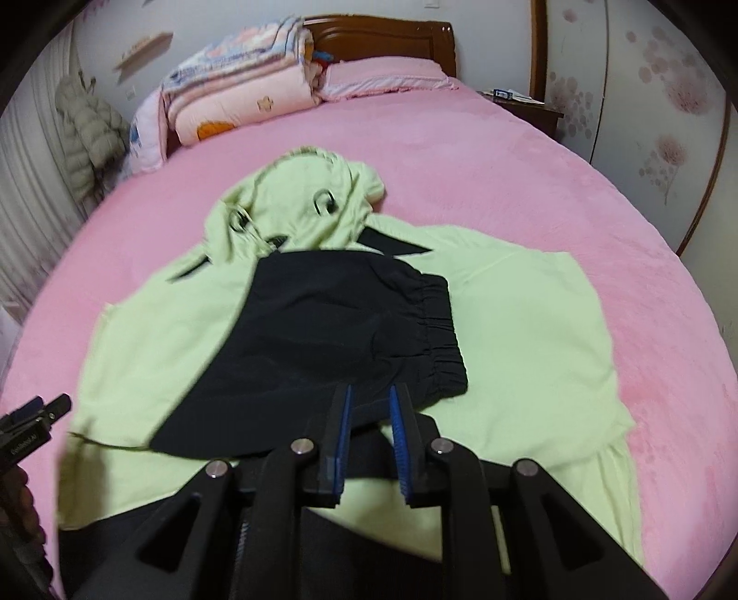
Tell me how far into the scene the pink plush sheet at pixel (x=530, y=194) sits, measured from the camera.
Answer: 336 mm
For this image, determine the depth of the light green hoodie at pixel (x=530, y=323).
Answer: 199 mm
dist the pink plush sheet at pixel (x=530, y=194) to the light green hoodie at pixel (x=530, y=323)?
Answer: 254 mm
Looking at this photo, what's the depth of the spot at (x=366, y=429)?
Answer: 170 mm
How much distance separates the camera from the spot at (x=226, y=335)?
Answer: 218 mm
